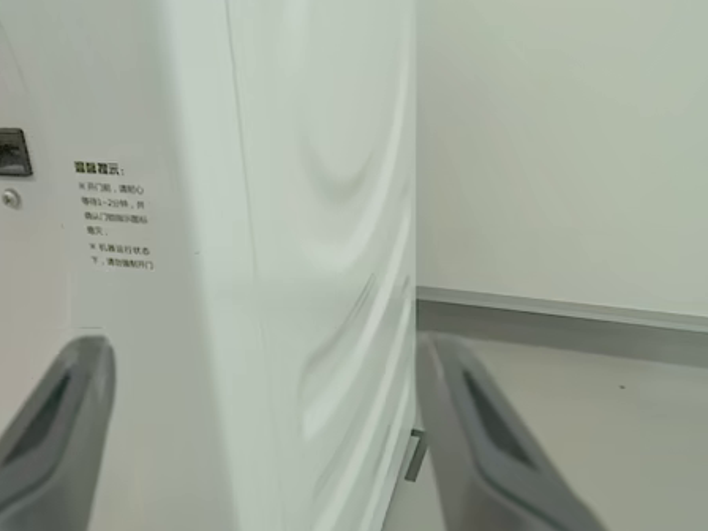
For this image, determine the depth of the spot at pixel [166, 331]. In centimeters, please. 31.2 cm
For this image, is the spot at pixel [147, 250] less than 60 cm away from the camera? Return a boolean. True
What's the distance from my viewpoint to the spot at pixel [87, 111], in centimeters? 27.7 cm
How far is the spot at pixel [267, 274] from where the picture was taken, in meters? 0.370 m
